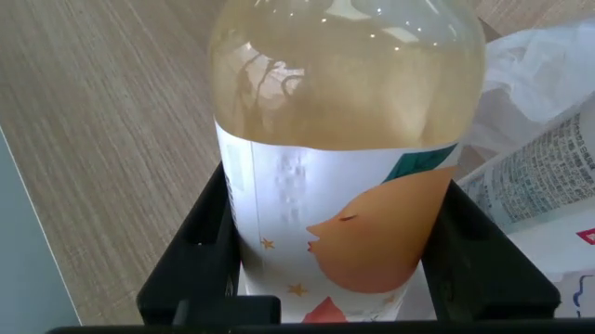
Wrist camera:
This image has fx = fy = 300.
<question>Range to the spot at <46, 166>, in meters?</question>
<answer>about 0.217 meters</answer>
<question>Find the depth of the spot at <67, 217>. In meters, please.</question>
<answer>about 0.206 meters</answer>
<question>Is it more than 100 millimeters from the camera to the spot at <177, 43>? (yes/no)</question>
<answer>yes</answer>
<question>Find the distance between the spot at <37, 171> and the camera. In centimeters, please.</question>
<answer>about 21.7 centimeters</answer>
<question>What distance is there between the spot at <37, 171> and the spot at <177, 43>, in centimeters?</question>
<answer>about 14.0 centimeters</answer>
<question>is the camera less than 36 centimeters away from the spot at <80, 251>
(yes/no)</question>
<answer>yes</answer>
